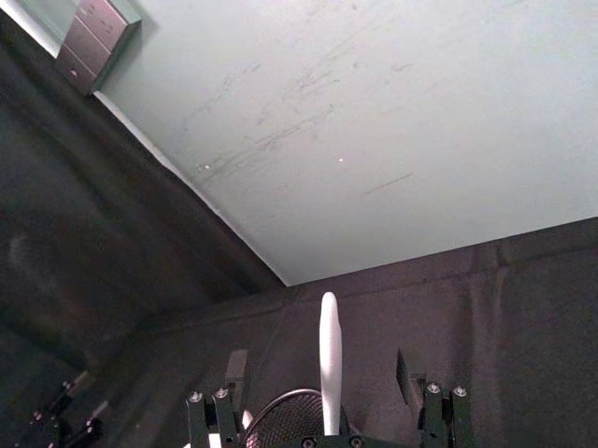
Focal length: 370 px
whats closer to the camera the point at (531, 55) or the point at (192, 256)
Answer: point at (531, 55)
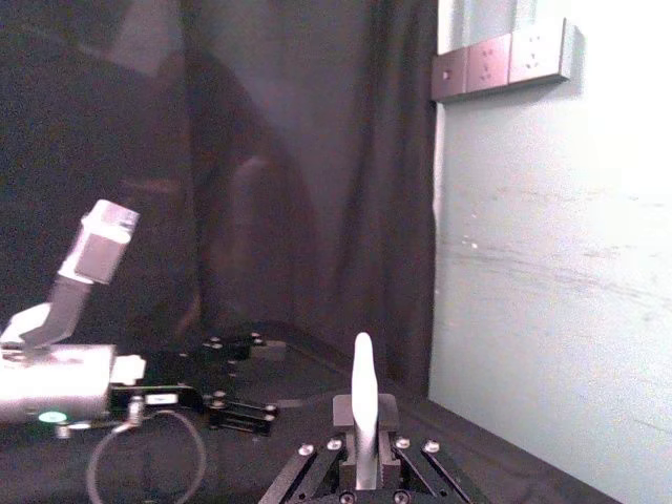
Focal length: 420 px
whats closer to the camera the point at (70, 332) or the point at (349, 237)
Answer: point at (70, 332)
